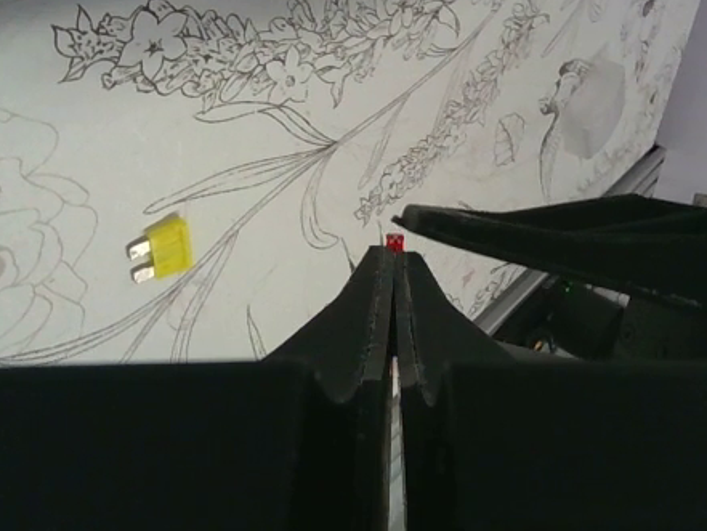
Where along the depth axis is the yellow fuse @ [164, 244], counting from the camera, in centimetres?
19.7
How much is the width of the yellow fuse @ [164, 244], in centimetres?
1.9
